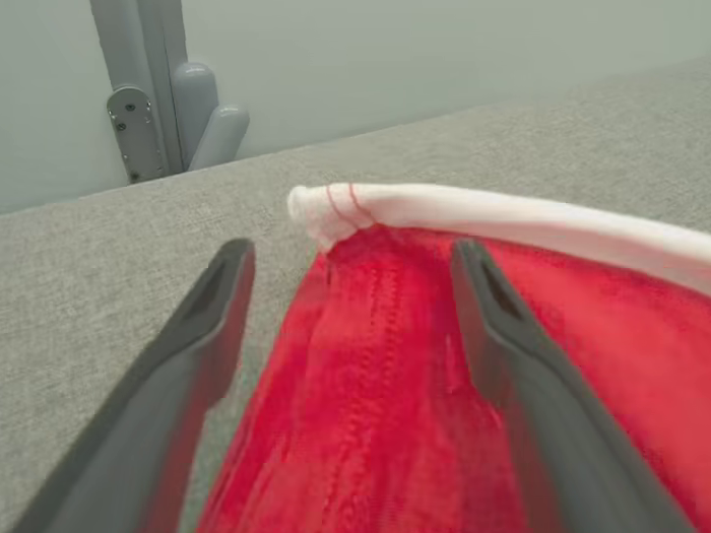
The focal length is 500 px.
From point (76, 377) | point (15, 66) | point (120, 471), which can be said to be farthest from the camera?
point (15, 66)

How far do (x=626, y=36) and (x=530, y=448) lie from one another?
812 mm

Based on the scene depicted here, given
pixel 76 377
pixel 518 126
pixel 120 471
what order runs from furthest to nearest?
pixel 518 126, pixel 76 377, pixel 120 471

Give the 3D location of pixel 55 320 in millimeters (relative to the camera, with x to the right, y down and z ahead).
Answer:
(-84, 15, 136)

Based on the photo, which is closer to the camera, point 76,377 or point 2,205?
point 76,377

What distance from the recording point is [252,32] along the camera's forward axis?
0.440m

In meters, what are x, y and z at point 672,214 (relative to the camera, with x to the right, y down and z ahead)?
(0.136, -0.022, 0.214)

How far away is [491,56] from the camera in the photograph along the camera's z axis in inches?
23.83

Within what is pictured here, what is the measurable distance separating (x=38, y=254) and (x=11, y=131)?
1.064 feet

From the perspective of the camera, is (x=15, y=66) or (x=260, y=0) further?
(x=260, y=0)

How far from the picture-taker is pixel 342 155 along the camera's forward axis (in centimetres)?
21.9

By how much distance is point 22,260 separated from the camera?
150mm

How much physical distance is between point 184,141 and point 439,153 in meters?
0.337

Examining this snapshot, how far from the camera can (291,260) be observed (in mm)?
162

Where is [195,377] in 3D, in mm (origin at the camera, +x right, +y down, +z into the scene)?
(-24, 17, 75)

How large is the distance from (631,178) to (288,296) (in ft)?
0.580

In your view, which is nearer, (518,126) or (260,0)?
(518,126)

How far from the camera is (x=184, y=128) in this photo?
47.2 centimetres

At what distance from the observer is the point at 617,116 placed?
275 mm

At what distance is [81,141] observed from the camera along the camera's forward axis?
43.0cm

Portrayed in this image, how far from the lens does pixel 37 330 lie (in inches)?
5.24

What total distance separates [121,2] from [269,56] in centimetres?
14.4
